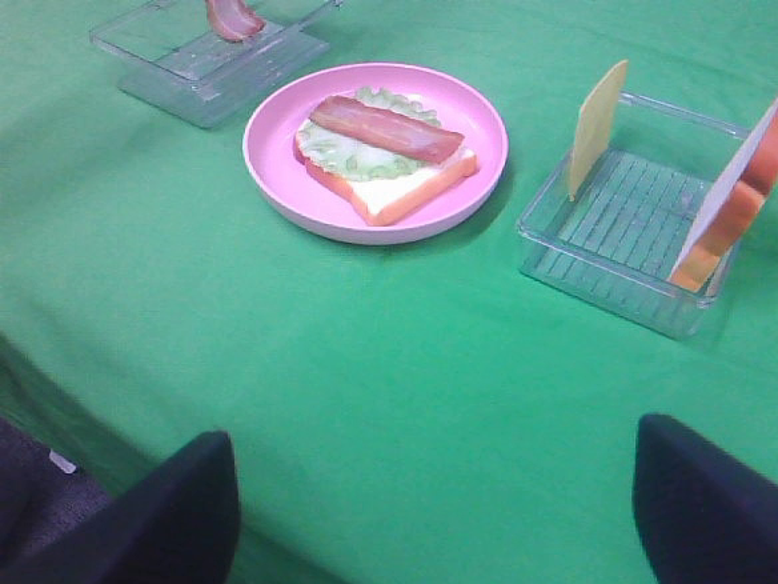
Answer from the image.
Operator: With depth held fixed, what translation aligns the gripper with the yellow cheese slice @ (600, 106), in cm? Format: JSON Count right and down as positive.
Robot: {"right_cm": 14.0, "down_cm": -2.6}
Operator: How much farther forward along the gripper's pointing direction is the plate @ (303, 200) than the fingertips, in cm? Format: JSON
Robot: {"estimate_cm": 39.9}
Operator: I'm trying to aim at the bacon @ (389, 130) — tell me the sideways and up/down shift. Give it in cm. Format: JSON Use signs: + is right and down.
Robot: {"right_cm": -2.0, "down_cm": -0.8}
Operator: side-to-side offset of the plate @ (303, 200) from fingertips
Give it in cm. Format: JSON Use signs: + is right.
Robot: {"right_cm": -8.5}
